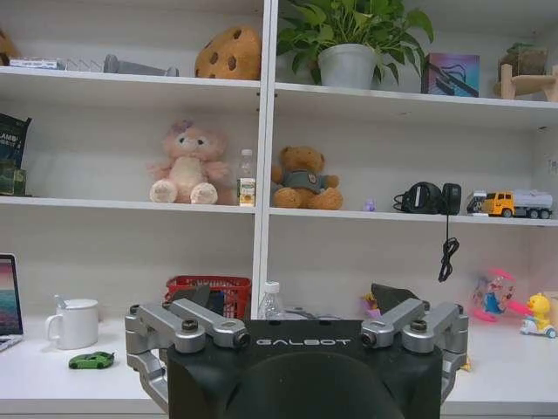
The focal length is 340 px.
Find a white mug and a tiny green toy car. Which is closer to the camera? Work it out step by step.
White mug: at (75, 324), depth ≈ 76.9 cm
Tiny green toy car: at (91, 359), depth ≈ 68.2 cm
Depths: 68.2 < 76.9
Answer: tiny green toy car
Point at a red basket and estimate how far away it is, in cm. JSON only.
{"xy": [237, 297], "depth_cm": 97.8}
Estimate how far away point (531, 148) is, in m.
1.245
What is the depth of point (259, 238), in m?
0.917
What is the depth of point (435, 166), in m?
1.221
